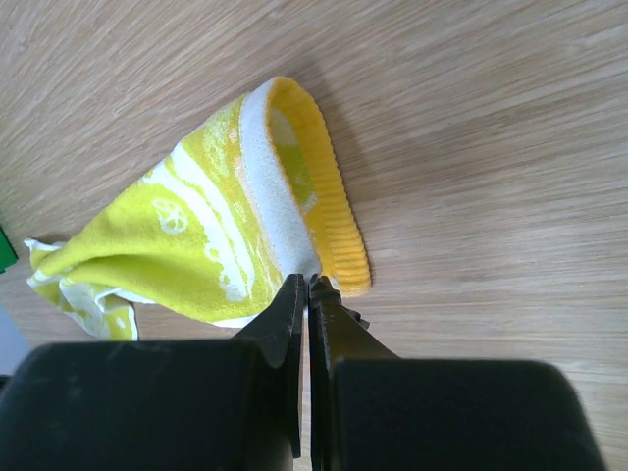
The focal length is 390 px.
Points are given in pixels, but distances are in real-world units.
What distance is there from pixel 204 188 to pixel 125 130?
0.314 ft

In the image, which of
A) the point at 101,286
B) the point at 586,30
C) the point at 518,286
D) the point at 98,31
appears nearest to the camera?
the point at 586,30

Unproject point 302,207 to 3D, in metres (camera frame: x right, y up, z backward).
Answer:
(-0.006, 0.014, -0.191)

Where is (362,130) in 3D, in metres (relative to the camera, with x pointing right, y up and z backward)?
(0.022, 0.050, -0.181)

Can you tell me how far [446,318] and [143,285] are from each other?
22.6 cm

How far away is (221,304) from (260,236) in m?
0.075

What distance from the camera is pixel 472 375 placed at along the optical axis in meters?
0.033

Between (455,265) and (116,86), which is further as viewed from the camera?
(116,86)

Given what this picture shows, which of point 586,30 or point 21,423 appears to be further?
point 586,30

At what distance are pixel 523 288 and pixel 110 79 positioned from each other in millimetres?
283

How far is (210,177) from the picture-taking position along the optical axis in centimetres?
22.0

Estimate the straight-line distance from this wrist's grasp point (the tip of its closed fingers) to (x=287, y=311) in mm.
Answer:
49

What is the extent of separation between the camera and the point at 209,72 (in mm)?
213

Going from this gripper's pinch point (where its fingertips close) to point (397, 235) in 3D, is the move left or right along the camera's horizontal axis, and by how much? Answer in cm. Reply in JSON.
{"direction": "right", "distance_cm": 4.5}

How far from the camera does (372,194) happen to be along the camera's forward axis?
0.193m

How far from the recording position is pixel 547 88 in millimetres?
138

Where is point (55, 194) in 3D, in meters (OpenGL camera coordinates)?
(-0.257, 0.040, -0.376)

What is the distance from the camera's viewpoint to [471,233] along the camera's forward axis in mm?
175

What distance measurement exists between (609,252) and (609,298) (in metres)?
0.021

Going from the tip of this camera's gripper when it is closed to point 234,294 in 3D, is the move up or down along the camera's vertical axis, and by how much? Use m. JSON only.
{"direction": "down", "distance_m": 0.023}

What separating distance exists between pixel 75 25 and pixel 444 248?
0.277m

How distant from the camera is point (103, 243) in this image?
306mm

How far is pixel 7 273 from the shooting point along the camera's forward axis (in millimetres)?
565

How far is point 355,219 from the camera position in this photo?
20.5 centimetres

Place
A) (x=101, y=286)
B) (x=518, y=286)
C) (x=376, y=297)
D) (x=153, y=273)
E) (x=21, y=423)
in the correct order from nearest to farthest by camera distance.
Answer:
1. (x=21, y=423)
2. (x=518, y=286)
3. (x=376, y=297)
4. (x=153, y=273)
5. (x=101, y=286)

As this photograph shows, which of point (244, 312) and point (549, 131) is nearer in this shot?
point (549, 131)

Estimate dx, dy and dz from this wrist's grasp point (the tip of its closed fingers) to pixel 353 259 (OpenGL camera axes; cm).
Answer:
(2.3, 0.5, -5.8)
